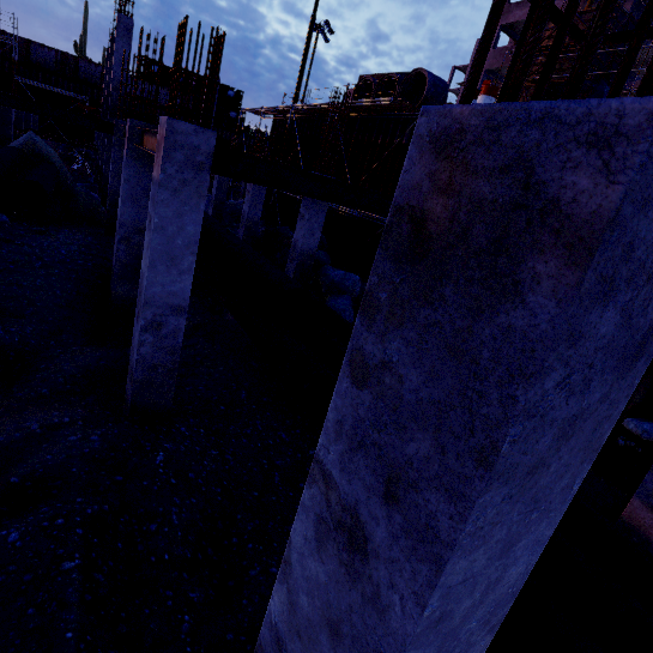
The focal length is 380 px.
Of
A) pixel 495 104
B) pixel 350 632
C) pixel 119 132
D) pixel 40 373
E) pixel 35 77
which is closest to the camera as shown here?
pixel 495 104

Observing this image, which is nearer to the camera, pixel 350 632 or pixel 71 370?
pixel 350 632

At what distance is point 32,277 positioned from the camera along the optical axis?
372 inches

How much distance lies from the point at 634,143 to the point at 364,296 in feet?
2.54

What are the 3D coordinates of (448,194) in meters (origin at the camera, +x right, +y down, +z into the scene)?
(0.32, -0.35, 1.00)

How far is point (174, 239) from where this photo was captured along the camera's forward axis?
199 inches

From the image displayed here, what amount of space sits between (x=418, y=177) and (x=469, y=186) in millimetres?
185

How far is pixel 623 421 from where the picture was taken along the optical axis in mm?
8638

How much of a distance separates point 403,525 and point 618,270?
84 centimetres

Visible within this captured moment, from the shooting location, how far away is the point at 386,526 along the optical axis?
118 cm

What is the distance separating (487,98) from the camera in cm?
1224

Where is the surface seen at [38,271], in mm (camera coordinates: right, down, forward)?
(-7450, -1447, 9730)

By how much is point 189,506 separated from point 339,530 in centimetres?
432

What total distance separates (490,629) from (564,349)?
1.24 metres

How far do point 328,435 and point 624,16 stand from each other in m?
14.2

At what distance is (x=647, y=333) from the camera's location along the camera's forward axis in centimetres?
104

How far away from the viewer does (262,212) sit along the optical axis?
75.9 ft

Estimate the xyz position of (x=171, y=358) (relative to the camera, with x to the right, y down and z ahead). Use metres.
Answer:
(-2.34, 0.47, 5.81)

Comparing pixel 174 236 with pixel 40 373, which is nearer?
pixel 174 236

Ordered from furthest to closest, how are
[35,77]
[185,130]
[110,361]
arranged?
[35,77] > [110,361] > [185,130]

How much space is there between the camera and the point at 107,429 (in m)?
5.24

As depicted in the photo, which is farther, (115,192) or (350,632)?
(115,192)

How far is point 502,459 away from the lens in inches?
35.5
